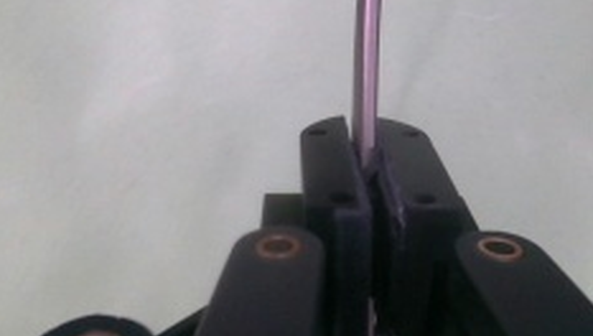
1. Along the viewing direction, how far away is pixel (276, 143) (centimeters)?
It's 17.1 cm away.
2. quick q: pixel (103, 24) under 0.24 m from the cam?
Yep
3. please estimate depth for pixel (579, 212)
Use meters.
Close to 0.176 m.
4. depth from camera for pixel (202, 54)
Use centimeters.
Close to 17.5 cm.
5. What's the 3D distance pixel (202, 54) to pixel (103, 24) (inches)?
Straight line: 1.2 in.
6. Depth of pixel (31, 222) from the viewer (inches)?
I'd say 6.2 in.
